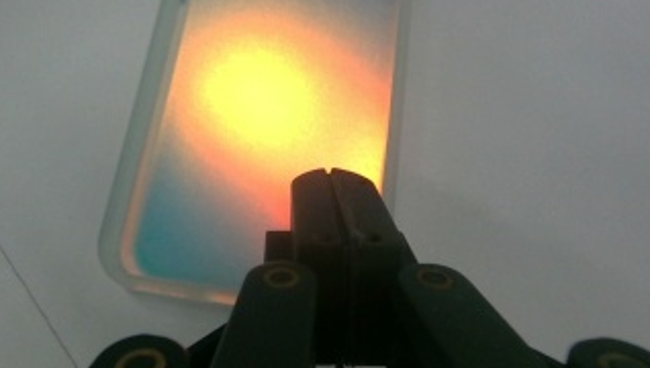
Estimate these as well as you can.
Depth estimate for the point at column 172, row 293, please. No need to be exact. Roughly 11 cm.
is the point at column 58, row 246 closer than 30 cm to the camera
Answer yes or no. yes
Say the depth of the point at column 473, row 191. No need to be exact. Looks like 12 cm.
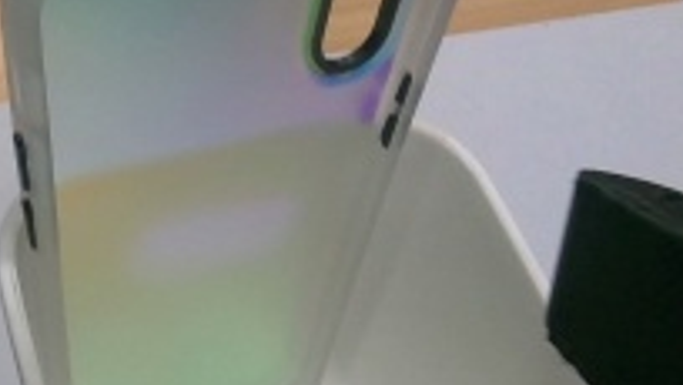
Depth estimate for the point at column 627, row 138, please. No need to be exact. Roughly 33 cm.
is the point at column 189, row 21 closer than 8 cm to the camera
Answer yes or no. no
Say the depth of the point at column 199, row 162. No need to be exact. Looks like 14 cm.
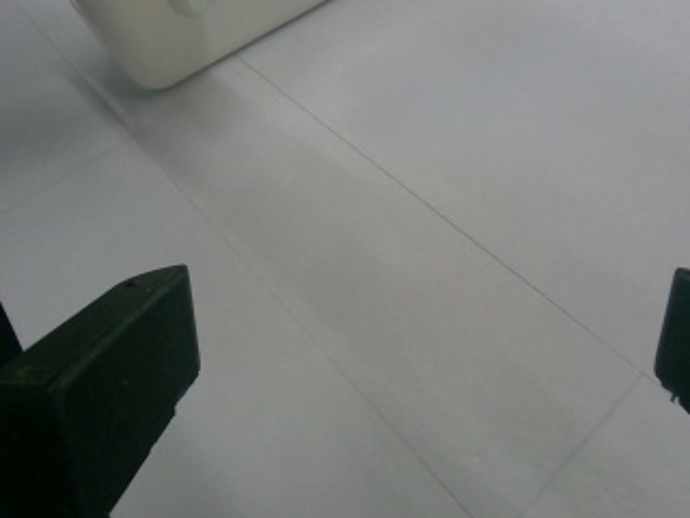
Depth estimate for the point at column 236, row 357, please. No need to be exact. Roughly 22 cm.
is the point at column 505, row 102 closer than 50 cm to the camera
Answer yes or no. yes
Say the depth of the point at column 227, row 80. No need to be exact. Looks like 33 cm.
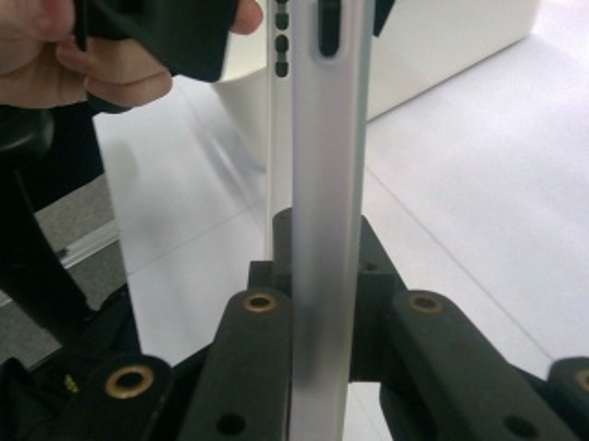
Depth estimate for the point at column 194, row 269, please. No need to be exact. Roughly 29 cm.
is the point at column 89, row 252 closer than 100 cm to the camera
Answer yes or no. no
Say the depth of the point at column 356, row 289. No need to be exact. Looks like 8 cm.
